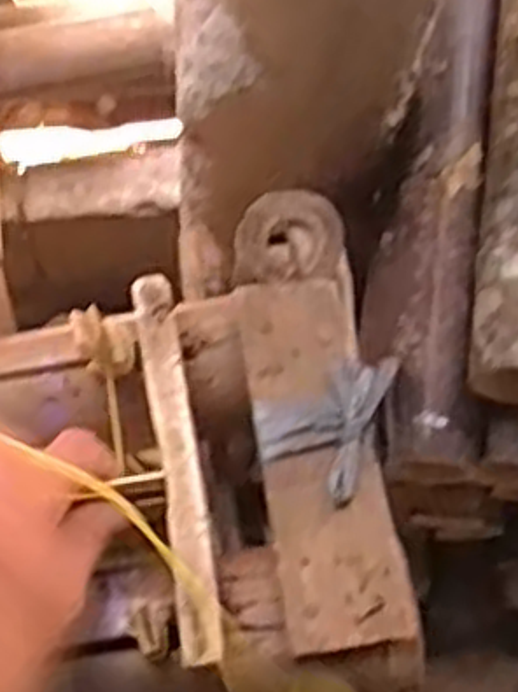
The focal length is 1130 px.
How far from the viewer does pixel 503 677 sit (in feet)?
4.634

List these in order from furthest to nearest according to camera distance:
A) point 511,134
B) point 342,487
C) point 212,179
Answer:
1. point 212,179
2. point 511,134
3. point 342,487

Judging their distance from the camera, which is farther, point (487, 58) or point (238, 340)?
point (487, 58)

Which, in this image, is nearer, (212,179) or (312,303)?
(312,303)

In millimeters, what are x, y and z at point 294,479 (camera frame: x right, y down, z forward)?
(17, 63, 534)

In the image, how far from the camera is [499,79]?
81.1 cm

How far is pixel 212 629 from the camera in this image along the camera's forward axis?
0.481 meters

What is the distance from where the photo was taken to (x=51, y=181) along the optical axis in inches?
51.12

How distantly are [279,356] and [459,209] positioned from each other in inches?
11.36

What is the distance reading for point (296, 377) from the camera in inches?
21.79

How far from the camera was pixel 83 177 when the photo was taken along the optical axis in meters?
1.296

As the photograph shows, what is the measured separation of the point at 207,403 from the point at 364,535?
0.109 meters

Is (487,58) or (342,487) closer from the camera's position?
(342,487)

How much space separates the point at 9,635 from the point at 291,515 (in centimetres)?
26.5

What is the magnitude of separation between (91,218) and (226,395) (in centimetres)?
74.9

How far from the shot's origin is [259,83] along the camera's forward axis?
2.562ft

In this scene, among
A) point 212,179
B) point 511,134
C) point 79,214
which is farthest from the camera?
point 79,214

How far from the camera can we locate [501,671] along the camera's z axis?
1418mm

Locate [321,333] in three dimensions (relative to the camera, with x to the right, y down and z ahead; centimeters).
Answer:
(3.1, -0.6, 55.9)

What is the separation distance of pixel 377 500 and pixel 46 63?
761 mm

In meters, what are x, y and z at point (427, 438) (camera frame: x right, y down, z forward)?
(0.112, 0.062, 0.746)

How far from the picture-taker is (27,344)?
566 millimetres

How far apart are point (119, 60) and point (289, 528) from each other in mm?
731
